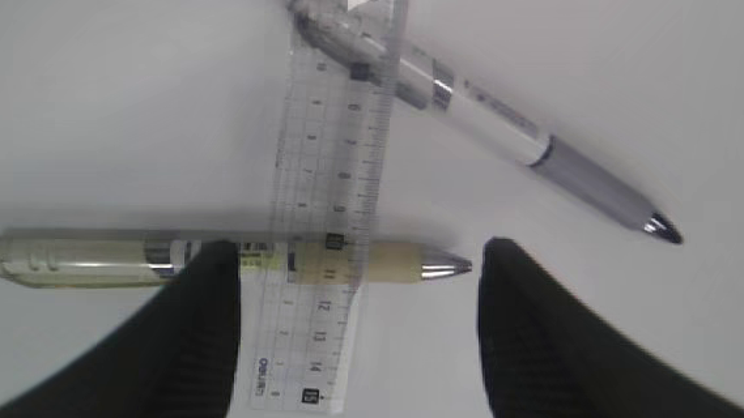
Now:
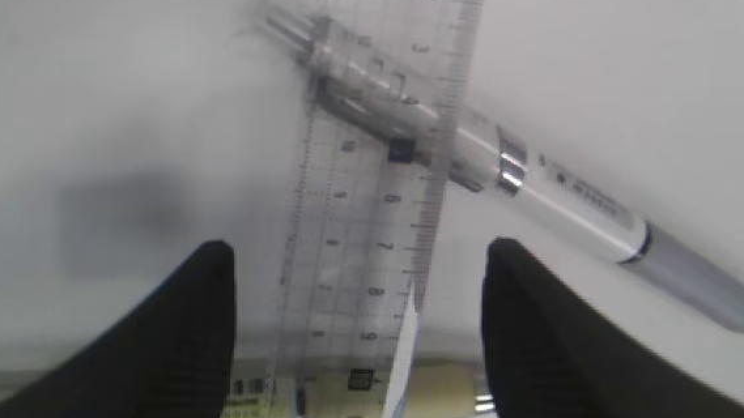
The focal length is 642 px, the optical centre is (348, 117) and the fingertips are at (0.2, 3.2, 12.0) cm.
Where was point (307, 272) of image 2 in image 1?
[294, 158]
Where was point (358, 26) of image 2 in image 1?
out of view
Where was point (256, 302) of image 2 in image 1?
[260, 181]
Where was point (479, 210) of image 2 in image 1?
[422, 124]
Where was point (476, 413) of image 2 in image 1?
[423, 279]
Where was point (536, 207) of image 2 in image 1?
[463, 121]
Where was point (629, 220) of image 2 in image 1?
[535, 132]
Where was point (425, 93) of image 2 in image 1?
[375, 30]
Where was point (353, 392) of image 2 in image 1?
[329, 250]
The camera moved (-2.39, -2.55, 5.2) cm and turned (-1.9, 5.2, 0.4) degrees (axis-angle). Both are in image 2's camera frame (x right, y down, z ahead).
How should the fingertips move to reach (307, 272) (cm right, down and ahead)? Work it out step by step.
In image 1: (294, 158)
Lens distortion: small
Corrected for the turn = (294, 158) rotated by (1.9, -5.2, -0.4) degrees = (235, 138)
Disparity in y = 138 - 272 = -134 px
Pixels from centre = 138 - 117 = 21 px
Depth = (focal length * move down - pixels from centre * move ahead) / disparity = (642 * (-2.55) - 21 * 5.2) / (-134) = (-1637.1 - 109.2) / (-134) = -1746.3 / (-134) = 13.0 cm
Right of the camera = (x - centre x) * depth / focal length = (307 - 348) * 13.0 / 642 = -0.8 cm
Down from the camera = (y - centre y) * depth / focal length = (272 - 117) * 13.0 / 642 = 3.1 cm
From the fingertips = (right, down, depth) - fingertips = (-0.8, 3.1, 13.0) - (0.2, 3.2, 12.0) = (-1.0, -0.1, 1.0) cm
If I closed now, would that point be between the fingertips? maybe
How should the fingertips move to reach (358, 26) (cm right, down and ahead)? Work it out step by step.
In image 1: out of view, so can't triangulate
Depth ~ 11.8 cm
Right of the camera = (x - centre x) * depth / focal length = (358 - 348) * 11.8 / 642 = 0.2 cm
Down from the camera = (y - centre y) * depth / focal length = (26 - 117) * 11.8 / 642 = -1.7 cm
From the fingertips = (right, down, depth) - fingertips = (0.2, -1.7, 11.8) - (0.2, 3.2, 12.0) = (0.0, -4.9, -0.2) cm
If I closed now, would that point be between the fingertips? no
